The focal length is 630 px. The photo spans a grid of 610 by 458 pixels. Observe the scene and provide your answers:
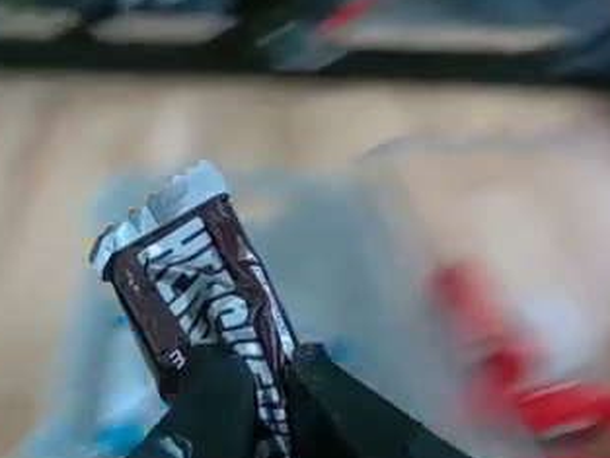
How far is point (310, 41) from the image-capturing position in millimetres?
652

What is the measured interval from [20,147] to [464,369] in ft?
1.20

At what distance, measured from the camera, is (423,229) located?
0.45 m

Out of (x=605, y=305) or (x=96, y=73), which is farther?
(x=96, y=73)

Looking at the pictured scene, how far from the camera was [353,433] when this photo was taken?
7.4 cm

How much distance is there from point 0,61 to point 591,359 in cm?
56.6

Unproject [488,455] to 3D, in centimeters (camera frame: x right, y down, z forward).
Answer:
(8.3, 10.5, 29.9)

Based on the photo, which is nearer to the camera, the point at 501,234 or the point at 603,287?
the point at 603,287

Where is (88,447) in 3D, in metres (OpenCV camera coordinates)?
(-0.095, 0.096, 0.264)

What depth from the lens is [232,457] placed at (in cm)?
6.6

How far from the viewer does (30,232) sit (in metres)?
0.40

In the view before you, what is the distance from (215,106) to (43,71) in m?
0.18

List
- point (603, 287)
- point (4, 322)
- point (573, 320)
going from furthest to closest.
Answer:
1. point (603, 287)
2. point (573, 320)
3. point (4, 322)

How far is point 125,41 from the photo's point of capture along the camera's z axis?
2.033 ft

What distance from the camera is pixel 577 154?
572mm

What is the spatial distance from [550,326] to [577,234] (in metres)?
0.11

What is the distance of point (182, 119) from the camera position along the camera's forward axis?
0.55 meters

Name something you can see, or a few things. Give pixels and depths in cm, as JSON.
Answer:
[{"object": "dark brown bar", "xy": [197, 306], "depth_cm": 10.1}]
